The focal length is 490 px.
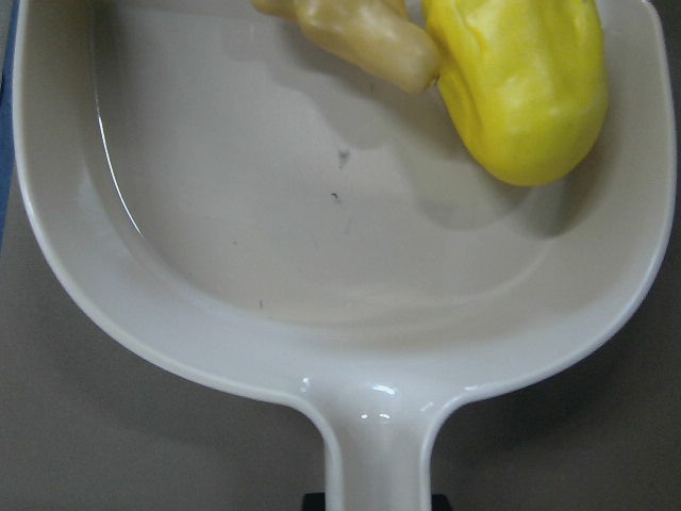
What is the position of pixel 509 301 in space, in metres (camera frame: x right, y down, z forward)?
(0.069, 0.018, 0.204)

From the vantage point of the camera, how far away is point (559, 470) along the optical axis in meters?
0.21

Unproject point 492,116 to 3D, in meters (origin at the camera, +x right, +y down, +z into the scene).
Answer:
(0.052, -0.048, 0.169)

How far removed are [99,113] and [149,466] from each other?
142 millimetres

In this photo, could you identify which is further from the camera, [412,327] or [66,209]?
[412,327]

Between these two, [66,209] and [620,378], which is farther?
[620,378]

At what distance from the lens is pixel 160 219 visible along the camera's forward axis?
7.75 inches

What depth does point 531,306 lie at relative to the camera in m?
0.20

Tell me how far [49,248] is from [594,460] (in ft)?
0.74

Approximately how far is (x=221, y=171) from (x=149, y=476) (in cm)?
12.4

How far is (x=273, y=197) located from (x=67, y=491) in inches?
5.56

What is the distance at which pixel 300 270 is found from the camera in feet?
0.66

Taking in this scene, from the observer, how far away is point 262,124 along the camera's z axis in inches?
8.00

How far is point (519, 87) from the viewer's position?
0.537 ft

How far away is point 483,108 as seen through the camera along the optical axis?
170 millimetres

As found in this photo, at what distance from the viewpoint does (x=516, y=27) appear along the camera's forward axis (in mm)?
161

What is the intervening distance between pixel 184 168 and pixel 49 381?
99 mm

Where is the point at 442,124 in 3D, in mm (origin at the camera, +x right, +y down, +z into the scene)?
(43, -57, 210)

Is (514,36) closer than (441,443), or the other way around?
(514,36)

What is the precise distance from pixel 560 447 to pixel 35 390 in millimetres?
215

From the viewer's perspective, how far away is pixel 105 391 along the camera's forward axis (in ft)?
0.64
